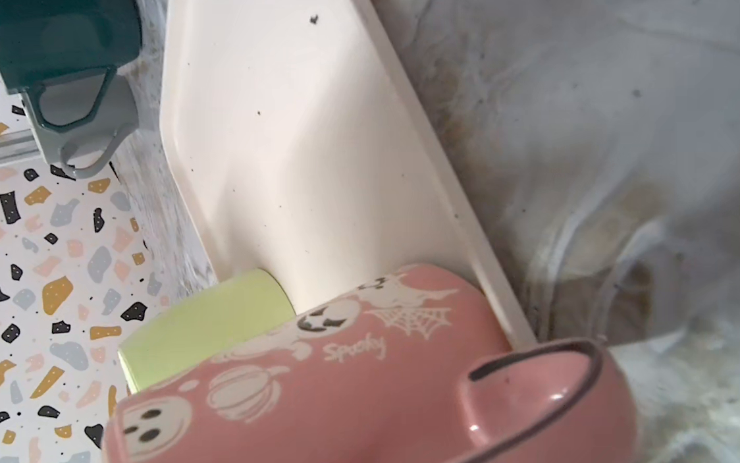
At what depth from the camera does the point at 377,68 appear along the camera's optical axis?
0.161m

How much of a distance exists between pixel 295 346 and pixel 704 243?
0.095 meters

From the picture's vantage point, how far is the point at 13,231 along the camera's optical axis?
0.678 metres

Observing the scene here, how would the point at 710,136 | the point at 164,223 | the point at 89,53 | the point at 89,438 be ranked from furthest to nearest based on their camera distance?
1. the point at 89,438
2. the point at 164,223
3. the point at 89,53
4. the point at 710,136

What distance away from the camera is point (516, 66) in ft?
0.416

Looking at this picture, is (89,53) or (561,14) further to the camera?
(89,53)

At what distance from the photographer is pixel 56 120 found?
0.344 metres

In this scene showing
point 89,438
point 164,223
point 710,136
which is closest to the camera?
point 710,136

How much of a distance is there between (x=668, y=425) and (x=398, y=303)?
0.240 feet

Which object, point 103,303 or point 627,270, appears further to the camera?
point 103,303

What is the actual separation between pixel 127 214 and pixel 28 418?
1.178 ft

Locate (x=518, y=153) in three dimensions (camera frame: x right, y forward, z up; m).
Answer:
(0.039, 0.132, 0.019)

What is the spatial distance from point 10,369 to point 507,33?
81.4 centimetres

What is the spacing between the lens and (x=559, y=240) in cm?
12.9

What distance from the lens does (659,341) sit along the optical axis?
0.116 metres

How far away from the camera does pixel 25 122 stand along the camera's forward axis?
0.699 m

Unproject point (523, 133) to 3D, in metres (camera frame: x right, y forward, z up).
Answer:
(0.040, 0.130, 0.023)

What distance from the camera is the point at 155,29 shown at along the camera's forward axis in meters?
0.345

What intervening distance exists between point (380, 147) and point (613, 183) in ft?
0.262

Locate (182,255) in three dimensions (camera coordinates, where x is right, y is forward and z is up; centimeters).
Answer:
(-22.8, 51.1, -2.7)

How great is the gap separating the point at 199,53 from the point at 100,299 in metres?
0.597

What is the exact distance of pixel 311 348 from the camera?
4.63 inches

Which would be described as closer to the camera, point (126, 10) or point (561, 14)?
point (561, 14)
